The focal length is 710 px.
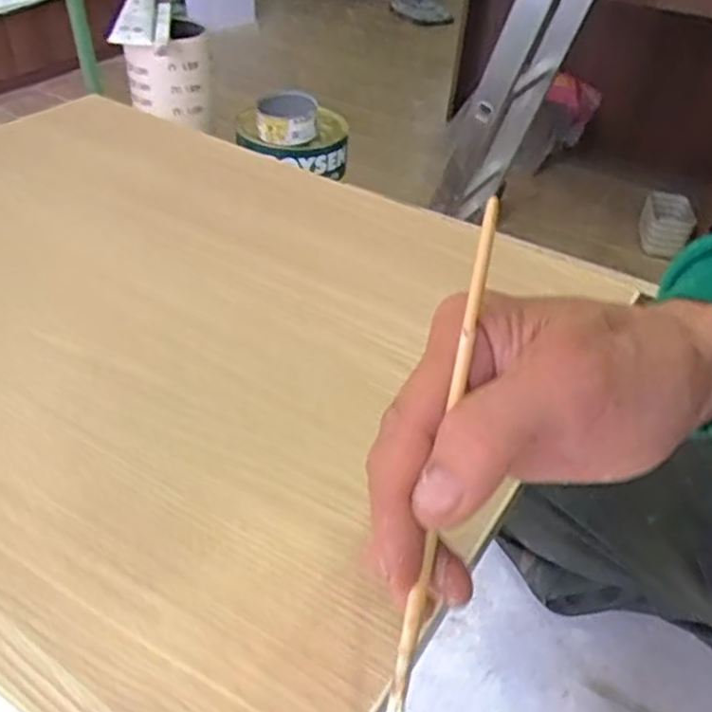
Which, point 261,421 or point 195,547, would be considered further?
point 261,421

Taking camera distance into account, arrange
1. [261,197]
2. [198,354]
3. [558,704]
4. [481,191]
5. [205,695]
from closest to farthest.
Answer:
[205,695] < [198,354] < [261,197] < [558,704] < [481,191]

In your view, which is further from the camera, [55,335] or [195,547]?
[55,335]

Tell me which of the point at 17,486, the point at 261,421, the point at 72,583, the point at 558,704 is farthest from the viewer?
the point at 558,704

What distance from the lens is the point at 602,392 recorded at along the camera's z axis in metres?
0.192

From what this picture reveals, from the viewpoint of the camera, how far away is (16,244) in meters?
0.438

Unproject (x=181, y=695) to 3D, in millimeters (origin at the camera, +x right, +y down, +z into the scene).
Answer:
(-59, 115, 236)

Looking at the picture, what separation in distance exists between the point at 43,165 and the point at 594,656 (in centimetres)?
61.1

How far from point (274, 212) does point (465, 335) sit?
12.68 inches

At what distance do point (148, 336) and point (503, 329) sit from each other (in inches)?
9.34

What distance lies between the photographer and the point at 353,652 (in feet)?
0.829

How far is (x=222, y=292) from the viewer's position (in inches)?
16.93

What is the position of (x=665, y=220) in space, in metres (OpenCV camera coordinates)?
(0.777, -0.340, 1.806)

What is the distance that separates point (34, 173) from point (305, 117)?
19.93 inches

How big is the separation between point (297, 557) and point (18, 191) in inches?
13.38

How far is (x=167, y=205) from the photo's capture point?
0.502 metres

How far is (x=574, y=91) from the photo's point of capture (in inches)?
90.53

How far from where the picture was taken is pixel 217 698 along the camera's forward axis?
0.235m

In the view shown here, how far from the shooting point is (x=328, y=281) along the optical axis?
0.448 m

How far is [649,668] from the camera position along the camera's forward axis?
2.051 ft

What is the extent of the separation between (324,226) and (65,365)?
0.204 m

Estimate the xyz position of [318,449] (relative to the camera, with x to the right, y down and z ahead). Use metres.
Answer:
(-0.018, 0.044, 0.331)

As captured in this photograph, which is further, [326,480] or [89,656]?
[326,480]
